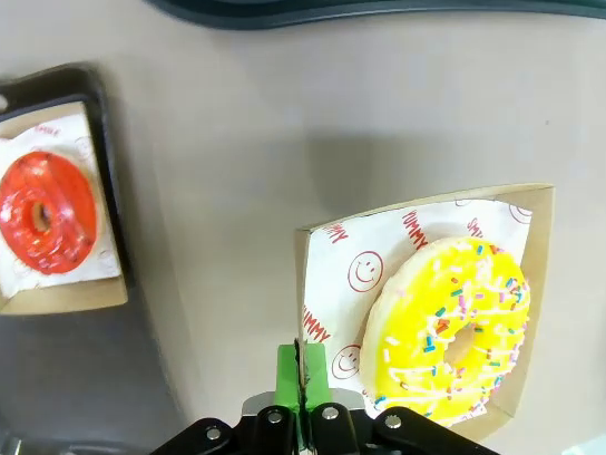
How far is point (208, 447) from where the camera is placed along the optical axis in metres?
0.087

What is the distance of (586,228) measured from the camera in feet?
1.031

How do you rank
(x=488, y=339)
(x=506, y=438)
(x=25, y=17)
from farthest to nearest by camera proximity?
1. (x=506, y=438)
2. (x=25, y=17)
3. (x=488, y=339)

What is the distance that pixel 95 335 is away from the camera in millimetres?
310

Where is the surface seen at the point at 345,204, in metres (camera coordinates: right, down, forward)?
(0.032, -0.017, 0.300)

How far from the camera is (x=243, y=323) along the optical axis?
0.320m

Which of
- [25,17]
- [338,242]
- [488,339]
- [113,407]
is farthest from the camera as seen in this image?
[113,407]

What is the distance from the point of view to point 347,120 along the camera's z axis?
28.3cm

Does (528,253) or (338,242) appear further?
(528,253)

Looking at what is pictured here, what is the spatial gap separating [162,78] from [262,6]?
0.088 m

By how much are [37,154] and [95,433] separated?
11.20 inches

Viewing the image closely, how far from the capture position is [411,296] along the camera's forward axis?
150 mm

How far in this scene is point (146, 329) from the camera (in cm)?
31.0

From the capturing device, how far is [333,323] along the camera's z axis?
0.158 metres

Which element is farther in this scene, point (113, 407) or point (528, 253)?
point (113, 407)

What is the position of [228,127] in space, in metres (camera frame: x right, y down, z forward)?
(-0.053, -0.071, 0.279)

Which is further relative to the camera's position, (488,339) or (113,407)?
(113,407)

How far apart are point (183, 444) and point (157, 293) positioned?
0.239 meters

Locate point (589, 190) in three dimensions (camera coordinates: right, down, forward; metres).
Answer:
(0.262, -0.036, 0.304)

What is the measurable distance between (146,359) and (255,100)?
0.758ft

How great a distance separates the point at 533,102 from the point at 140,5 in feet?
1.035

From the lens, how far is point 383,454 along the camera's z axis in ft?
0.293

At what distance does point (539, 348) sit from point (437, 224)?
0.291 m
